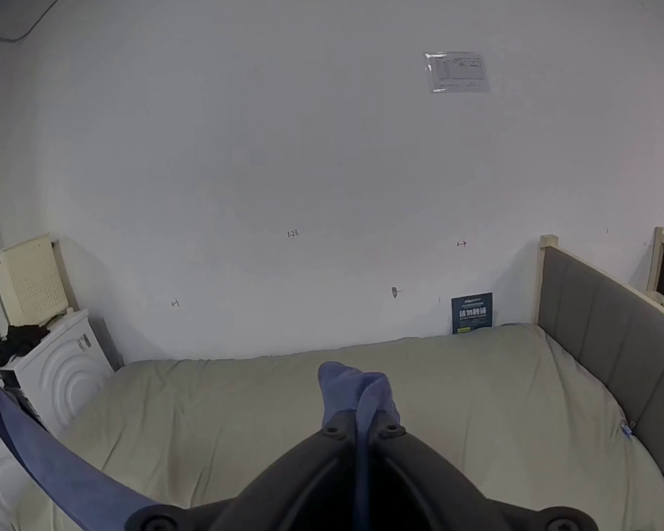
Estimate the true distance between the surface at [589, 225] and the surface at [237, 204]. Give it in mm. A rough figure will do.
approximately 1447 mm
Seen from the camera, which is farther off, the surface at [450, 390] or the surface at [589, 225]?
the surface at [589, 225]
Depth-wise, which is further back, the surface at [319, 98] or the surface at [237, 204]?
the surface at [237, 204]
